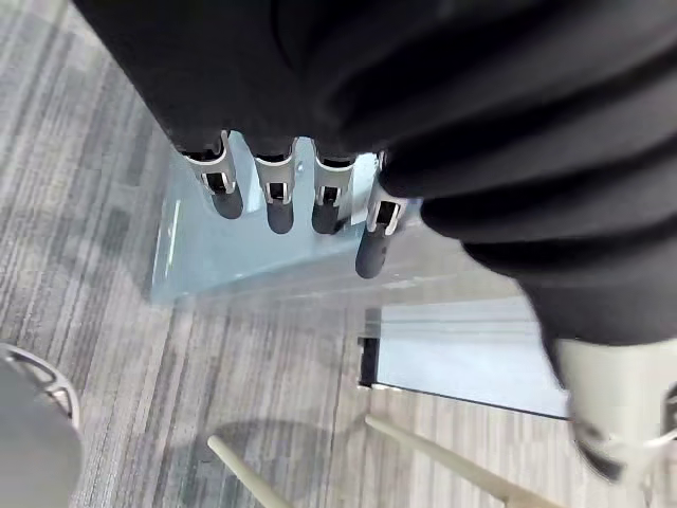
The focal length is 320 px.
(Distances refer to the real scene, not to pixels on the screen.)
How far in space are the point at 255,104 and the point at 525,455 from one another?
5.135ft

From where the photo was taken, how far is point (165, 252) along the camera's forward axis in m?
0.538

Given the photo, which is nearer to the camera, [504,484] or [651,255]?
[651,255]

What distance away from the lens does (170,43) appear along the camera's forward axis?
67 millimetres

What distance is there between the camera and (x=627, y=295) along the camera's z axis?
0.098 m

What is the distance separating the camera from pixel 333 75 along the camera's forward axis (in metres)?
0.062

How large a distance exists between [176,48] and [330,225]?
4.62 inches

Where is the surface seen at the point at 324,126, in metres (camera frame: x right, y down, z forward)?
(-0.005, -0.035, 0.081)

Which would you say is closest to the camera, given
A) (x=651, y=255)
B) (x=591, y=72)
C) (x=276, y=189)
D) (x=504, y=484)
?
(x=591, y=72)

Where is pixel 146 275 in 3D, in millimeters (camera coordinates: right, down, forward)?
(-339, 18, 550)

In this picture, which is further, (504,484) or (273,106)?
(504,484)

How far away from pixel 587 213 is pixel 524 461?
153.3 cm

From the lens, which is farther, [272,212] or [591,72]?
[272,212]

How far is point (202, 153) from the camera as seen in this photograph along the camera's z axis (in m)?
0.120

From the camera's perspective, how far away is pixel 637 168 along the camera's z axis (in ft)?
0.185

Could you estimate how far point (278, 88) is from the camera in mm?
74

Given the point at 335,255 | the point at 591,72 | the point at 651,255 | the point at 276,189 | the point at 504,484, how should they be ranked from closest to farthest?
the point at 591,72 → the point at 651,255 → the point at 276,189 → the point at 335,255 → the point at 504,484

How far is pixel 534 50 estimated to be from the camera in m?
0.044

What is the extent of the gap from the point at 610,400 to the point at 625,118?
6.07 inches

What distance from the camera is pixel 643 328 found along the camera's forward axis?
0.357 feet

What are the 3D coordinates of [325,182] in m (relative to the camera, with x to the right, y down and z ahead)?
(-0.008, -0.036, 0.139)

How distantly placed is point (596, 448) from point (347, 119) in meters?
0.224

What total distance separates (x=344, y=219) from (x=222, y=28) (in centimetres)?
13.4
